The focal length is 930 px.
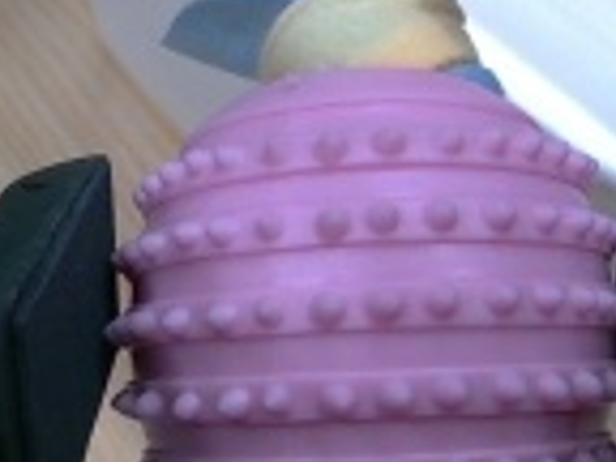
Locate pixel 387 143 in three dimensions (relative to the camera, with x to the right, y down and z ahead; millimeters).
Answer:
(7, -8, 80)

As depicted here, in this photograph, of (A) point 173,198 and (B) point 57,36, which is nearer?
(A) point 173,198

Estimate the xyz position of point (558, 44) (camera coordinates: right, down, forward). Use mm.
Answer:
(97, -72, 360)

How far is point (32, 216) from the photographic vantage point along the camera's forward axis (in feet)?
0.28

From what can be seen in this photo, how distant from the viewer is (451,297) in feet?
0.25

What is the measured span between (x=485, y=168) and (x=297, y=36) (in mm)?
28

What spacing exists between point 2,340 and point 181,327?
16 millimetres

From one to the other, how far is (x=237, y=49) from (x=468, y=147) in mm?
66

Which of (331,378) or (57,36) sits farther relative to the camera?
(57,36)

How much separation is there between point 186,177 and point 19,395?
2.6 centimetres

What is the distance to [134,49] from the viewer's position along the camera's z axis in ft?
1.02

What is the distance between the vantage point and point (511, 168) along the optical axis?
0.274 ft

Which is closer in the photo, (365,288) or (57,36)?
(365,288)

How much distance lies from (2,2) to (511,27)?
20.7 cm

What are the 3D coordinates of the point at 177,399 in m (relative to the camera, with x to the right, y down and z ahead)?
(-0.011, 0.014, 0.080)

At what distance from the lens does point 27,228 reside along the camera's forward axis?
0.08 metres

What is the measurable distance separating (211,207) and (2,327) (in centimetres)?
2.3

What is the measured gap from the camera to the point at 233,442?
0.258ft

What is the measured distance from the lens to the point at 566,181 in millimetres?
88

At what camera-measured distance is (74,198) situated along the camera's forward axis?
0.09 meters

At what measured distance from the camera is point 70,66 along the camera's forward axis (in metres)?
0.36
